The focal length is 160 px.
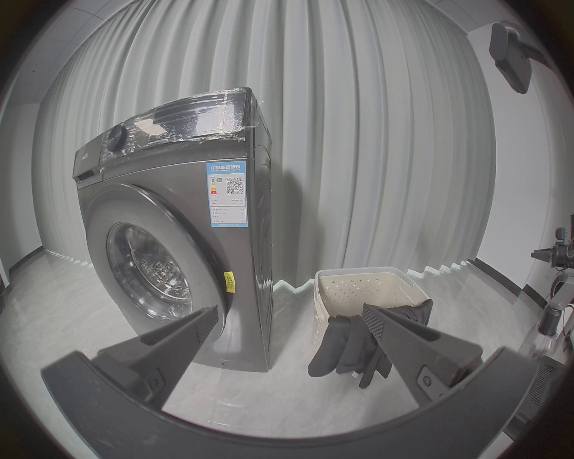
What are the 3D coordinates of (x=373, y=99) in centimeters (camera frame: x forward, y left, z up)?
(61.4, -47.0, 70.2)

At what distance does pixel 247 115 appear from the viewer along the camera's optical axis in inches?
8.01

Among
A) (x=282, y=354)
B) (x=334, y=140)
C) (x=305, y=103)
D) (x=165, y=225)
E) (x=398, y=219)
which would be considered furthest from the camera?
(x=398, y=219)

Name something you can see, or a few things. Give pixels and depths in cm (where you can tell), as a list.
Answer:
- blue label [227,194]: 24.2 cm
- yellow sticker [230,282]: 30.0 cm
- round glass door [149,269]

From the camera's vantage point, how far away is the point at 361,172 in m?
0.784

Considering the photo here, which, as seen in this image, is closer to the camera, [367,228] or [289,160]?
[289,160]

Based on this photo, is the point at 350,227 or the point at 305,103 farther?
the point at 350,227

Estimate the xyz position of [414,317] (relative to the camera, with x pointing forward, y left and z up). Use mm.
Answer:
(330, -371, -255)

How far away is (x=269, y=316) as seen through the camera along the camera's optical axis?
0.539m

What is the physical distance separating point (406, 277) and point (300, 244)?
20.89 inches

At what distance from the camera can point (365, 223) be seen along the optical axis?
2.767 feet

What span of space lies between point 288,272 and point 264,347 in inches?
22.11

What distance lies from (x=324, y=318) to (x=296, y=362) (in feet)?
1.064

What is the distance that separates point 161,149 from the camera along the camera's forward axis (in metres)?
0.205

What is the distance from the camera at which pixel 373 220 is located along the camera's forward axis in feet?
2.658

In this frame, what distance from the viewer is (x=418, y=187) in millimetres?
788

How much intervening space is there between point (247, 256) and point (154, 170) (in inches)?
9.40

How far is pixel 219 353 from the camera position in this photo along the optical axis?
1.326 feet
